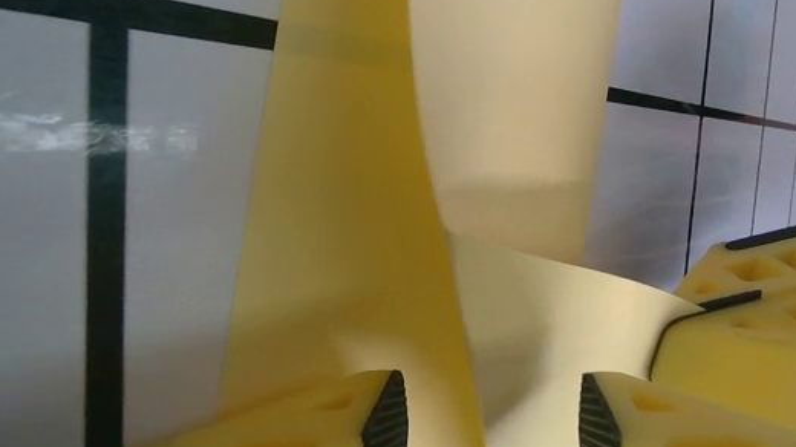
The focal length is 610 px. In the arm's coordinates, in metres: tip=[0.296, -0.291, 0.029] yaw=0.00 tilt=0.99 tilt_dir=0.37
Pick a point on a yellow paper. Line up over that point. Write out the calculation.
Yellow paper: pixel (345, 277)
Going straight down, the gripper lands at: (400, 365)
Error right in the picture ≈ -0.011 m
Error up in the picture ≈ 0.018 m
Picture right, in the arm's axes = (cos(yaw), sin(yaw)) = (cos(0.00), sin(0.00)) = (1.000, 0.000)
Picture up, in the arm's axes = (-sin(yaw), cos(yaw)) = (0.000, 1.000)
Move = error right · picture right + error up · picture up = -0.011 · (1.000, 0.000) + 0.018 · (0.000, 1.000) = (-0.011, 0.018) m
New position = tip + move = (0.296, -0.291) + (-0.011, 0.018) = (0.285, -0.273) m
Length of the move = √((-0.011)² + 0.018²) = 0.021 m
Lined up before the move (within 0.02 m)? 0.021 ≥ 0.02, so no
